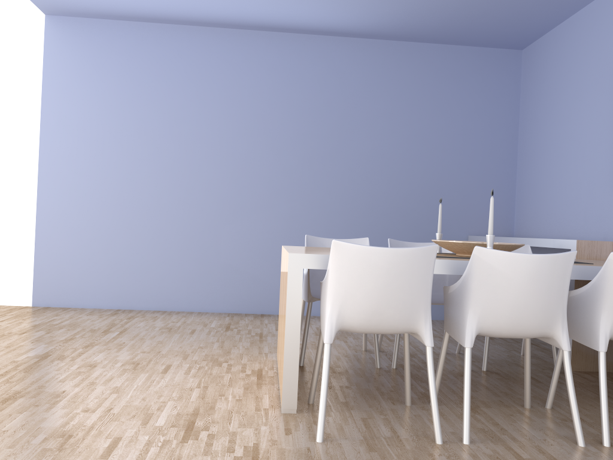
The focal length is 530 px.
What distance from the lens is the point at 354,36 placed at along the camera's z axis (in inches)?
200

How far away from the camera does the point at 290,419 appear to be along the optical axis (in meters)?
2.31

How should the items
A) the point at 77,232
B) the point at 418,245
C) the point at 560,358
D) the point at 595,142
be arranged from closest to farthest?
1. the point at 560,358
2. the point at 418,245
3. the point at 595,142
4. the point at 77,232

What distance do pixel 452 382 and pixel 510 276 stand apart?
1.08 metres

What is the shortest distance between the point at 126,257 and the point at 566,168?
3948 millimetres

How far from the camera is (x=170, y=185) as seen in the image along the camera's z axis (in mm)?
4998

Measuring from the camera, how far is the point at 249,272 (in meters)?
5.06

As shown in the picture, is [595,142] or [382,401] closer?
[382,401]

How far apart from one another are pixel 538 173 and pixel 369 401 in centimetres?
317

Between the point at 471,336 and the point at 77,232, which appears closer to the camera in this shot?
the point at 471,336

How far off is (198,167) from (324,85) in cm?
144

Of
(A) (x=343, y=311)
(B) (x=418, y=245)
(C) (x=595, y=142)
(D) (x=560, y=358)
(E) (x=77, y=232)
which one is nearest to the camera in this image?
(A) (x=343, y=311)

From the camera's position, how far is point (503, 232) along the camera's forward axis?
17.2ft

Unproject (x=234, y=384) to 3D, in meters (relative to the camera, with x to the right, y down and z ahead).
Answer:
(-0.38, 0.81, 2.78)

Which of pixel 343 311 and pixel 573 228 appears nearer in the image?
pixel 343 311

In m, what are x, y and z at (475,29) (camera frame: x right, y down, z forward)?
(1.52, -1.81, 4.77)

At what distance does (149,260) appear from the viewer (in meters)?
4.99

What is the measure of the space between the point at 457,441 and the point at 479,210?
3.43 meters

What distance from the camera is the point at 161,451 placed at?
6.30 feet

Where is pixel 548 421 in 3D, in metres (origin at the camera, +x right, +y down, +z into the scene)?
(1.11, 0.88, 2.43)

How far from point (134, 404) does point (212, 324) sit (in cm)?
203

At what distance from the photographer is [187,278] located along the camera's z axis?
16.4 ft

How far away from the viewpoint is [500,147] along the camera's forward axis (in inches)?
206
